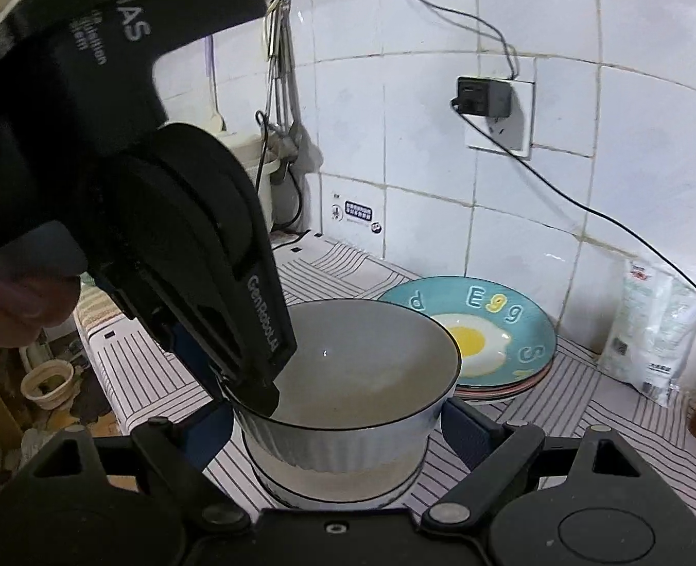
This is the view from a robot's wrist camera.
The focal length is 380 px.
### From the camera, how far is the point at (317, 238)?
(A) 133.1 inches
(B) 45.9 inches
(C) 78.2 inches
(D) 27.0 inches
(D)

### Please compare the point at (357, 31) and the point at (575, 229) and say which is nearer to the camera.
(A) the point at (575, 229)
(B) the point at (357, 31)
(A)

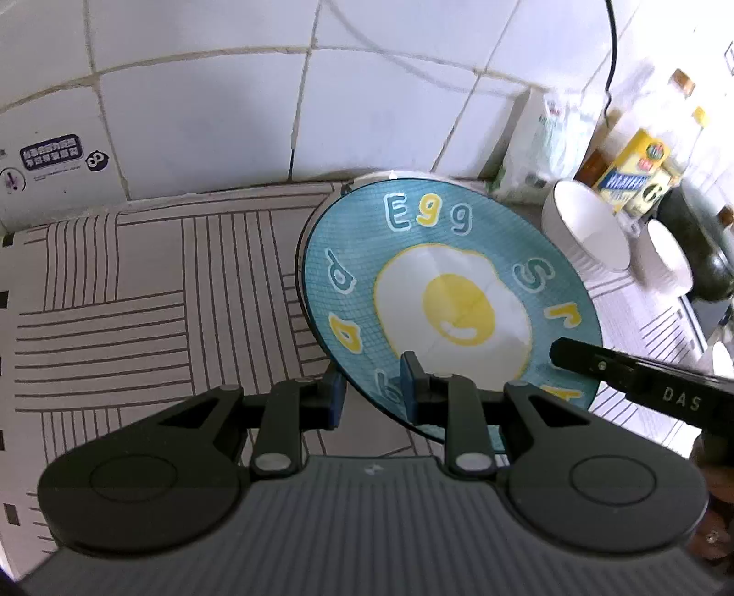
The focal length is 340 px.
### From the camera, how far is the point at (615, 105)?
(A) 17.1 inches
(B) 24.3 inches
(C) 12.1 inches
(C)

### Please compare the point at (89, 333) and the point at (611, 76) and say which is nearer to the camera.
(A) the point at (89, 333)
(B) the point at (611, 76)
(A)

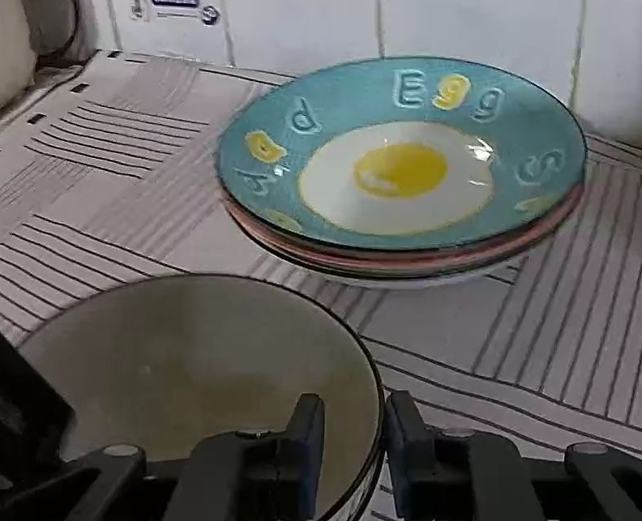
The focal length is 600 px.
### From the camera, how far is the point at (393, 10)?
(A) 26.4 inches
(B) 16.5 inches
(B)

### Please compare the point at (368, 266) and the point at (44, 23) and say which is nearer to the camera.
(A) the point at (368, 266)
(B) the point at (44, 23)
(A)

